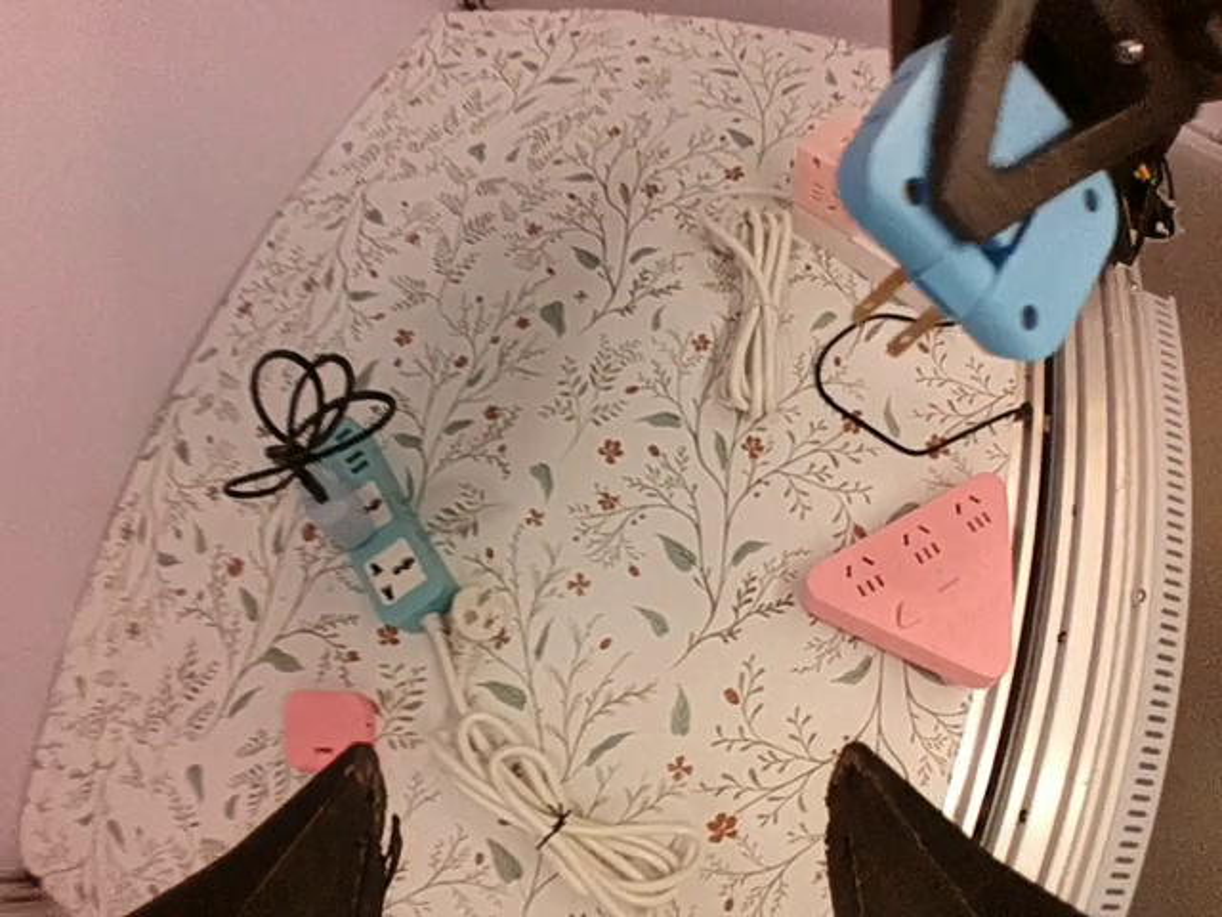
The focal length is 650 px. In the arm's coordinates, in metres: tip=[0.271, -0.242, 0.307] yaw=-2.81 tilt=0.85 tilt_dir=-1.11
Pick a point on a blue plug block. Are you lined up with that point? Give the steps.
Blue plug block: pixel (367, 514)
Spot straight below the gripper: (680, 730)
Offset right in the image ≈ -0.200 m
Offset up in the image ≈ 0.133 m
Image right, in the arm's axes = (cos(yaw), sin(yaw)) = (cos(-2.81), sin(-2.81)) = (-0.946, -0.326)
Image up, in the arm's axes = (-sin(yaw), cos(yaw)) = (0.326, -0.946)
Move = offset right * image right + offset up * image up = -0.200 * (-0.946, -0.326) + 0.133 * (0.326, -0.946) = (0.233, -0.061) m
Target = tip + move = (0.271, -0.242) + (0.233, -0.061) = (0.504, -0.303) m
Distance to move = sqrt(0.233^2 + (-0.061)^2) = 0.241 m
Lined up (within 0.02 m)? 0.241 >= 0.02, so no
